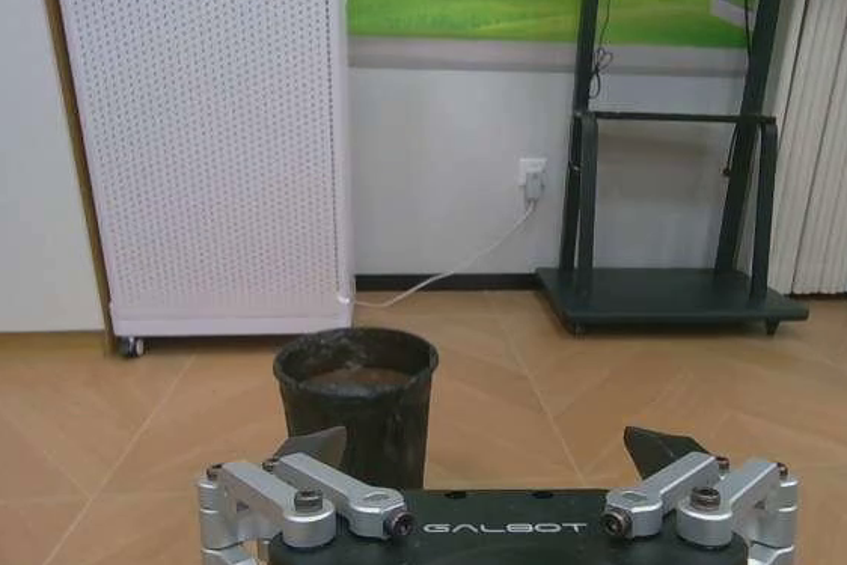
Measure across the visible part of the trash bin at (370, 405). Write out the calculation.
Physical size ≈ 19.9 cm
Opposite edges: (281, 394), (428, 413)
Apparent size = √((428 - 281)² + (413 - 394)²) = 148 px
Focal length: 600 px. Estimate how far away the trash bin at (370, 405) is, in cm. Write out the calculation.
Depth = focal length × physical size / apparent size = 600 × 19.9 / 148 = 80.7 cm
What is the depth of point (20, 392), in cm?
125.1
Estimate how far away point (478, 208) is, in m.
1.905
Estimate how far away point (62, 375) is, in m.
1.329
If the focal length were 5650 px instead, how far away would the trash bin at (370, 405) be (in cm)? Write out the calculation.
Depth = focal length × physical size / apparent size = 5650 × 19.9 / 148 = 759.7 cm
